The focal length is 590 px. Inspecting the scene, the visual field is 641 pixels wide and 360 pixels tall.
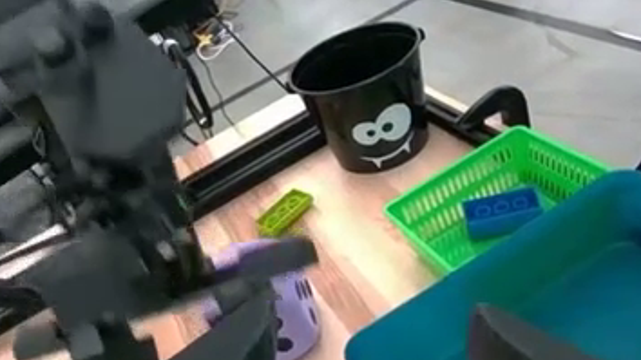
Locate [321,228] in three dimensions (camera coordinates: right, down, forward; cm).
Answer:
(0.1, 5.2, 61.2)

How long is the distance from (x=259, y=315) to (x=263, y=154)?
664 mm

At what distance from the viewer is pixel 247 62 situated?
3378 mm

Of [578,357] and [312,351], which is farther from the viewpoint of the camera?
[312,351]

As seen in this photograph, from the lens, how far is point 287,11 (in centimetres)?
387.5

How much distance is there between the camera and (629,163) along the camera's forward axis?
179.9 centimetres

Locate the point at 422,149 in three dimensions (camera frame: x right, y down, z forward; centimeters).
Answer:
(11.4, -3.3, 66.0)

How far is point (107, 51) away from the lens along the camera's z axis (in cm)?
27.7

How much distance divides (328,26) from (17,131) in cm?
262.9

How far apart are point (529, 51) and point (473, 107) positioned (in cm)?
205.4

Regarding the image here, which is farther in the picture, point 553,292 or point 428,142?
point 428,142

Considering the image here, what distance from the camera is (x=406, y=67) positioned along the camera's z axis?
23.86 inches

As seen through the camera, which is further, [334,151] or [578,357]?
[334,151]

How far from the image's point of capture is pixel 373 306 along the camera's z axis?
19.76 inches

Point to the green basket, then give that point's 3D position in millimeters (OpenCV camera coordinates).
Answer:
(513, 181), at (176, 2, 539)

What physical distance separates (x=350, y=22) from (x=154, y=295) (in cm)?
319.5

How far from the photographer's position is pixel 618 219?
1.474ft

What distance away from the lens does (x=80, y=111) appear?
0.27m
